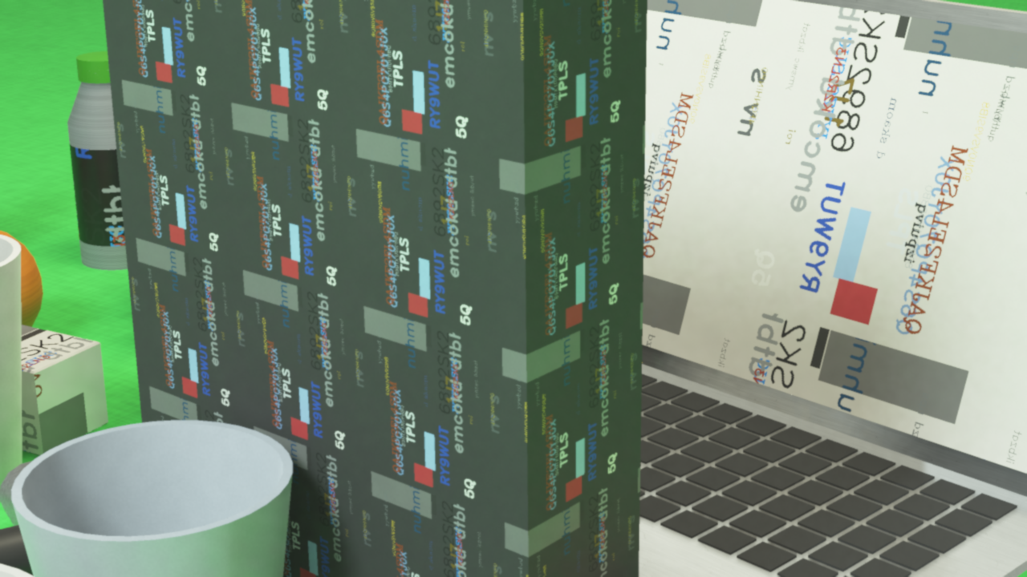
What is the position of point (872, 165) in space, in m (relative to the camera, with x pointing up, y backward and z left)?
(0.054, -0.742, -0.159)

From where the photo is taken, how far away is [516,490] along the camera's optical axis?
0.486 m

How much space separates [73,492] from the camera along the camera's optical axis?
1.788ft

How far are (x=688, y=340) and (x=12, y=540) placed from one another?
12.97 inches

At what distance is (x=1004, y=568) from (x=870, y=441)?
0.116 meters

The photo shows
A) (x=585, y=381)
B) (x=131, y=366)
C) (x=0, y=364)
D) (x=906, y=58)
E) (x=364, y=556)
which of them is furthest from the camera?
(x=131, y=366)

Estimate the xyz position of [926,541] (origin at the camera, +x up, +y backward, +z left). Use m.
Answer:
(-0.097, -0.643, -0.158)

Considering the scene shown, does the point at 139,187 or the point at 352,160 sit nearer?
the point at 352,160

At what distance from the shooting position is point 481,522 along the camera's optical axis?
49.9 centimetres

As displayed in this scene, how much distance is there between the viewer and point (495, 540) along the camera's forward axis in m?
0.497

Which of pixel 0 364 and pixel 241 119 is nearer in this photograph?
pixel 241 119

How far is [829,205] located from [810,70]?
65 mm

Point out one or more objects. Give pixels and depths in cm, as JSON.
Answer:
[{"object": "laptop", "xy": [834, 290], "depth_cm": 74.9}]

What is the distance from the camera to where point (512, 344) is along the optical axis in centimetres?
47.1

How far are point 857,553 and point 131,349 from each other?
41.7 cm

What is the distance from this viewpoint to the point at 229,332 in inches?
21.85

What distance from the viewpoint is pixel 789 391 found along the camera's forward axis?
2.496ft

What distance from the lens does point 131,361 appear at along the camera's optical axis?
2.835 feet
